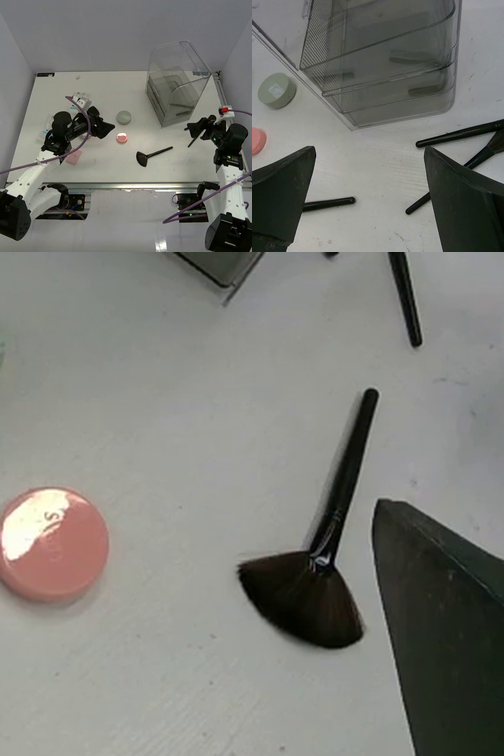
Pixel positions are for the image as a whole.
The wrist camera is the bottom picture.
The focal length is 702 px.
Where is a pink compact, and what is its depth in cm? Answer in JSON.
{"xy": [50, 541], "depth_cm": 33.7}
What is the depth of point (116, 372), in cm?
41.6
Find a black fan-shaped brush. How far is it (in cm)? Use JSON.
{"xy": [315, 577], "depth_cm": 40.1}
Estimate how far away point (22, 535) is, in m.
0.332
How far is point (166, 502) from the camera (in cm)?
39.1
